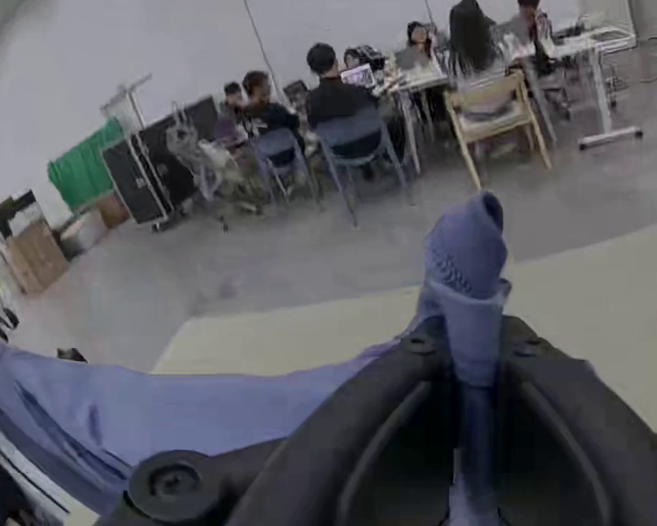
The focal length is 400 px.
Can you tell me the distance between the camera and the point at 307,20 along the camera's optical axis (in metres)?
5.099

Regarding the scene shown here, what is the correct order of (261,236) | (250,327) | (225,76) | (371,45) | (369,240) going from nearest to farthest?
1. (250,327)
2. (369,240)
3. (261,236)
4. (371,45)
5. (225,76)

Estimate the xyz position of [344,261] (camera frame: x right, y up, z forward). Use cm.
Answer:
(10.5, 1.1, 267.0)

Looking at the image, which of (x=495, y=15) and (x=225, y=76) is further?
(x=225, y=76)

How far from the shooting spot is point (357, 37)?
5017 mm

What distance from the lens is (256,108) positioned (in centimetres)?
320.2

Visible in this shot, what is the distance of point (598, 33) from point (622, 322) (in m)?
2.400

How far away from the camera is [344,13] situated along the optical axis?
488.0 centimetres

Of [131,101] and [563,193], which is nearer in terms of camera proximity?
[563,193]

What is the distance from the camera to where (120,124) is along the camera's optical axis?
7370mm

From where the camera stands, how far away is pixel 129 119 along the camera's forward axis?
7.263 meters

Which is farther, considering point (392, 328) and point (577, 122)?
point (577, 122)

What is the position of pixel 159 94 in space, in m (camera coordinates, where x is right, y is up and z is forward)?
(-3.240, 2.722, 6.668)

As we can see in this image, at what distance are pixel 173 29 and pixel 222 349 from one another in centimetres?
633.5

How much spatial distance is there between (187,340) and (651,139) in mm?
3009

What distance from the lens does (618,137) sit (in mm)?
2186

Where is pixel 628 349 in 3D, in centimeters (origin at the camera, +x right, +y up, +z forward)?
(60.7, -22.5, 69.4)

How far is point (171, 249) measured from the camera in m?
4.588

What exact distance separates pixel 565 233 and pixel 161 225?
5.490 metres

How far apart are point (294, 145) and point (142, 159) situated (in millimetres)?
2705

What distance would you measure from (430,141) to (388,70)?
0.841 m

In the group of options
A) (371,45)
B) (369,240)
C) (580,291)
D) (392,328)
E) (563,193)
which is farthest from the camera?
(371,45)

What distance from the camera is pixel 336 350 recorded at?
1.206 m
